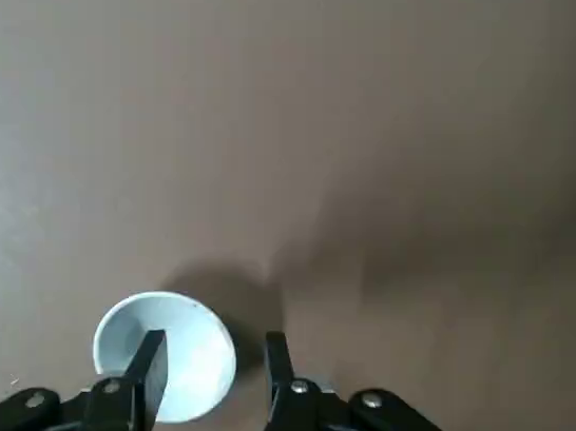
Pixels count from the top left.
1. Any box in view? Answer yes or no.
no
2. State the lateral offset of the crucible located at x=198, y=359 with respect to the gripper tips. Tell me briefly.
Roughly 1.1 cm to the left.
